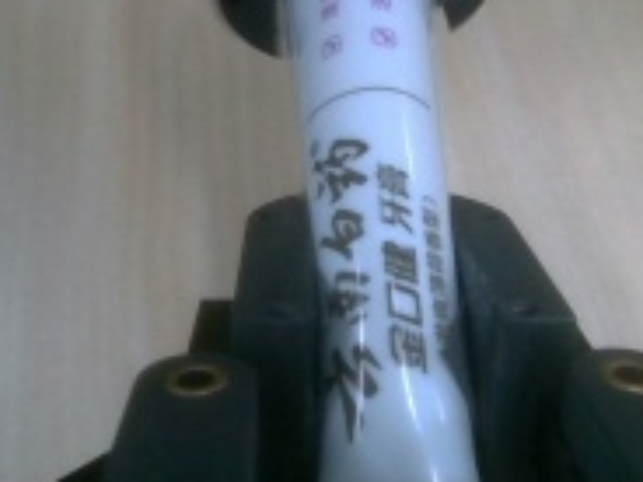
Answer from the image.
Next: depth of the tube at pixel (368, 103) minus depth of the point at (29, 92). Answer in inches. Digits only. -4.4
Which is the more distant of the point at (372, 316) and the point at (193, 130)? point at (193, 130)
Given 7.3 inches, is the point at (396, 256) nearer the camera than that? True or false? True.
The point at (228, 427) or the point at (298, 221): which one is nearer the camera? point at (228, 427)
